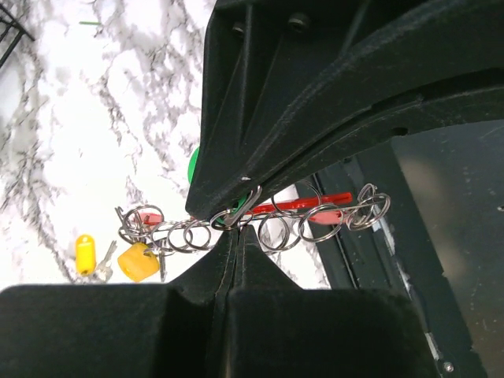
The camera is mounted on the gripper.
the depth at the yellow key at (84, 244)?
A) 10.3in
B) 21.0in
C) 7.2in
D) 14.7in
D

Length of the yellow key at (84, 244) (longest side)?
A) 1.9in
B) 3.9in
A

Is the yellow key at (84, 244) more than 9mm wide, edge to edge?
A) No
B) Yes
B

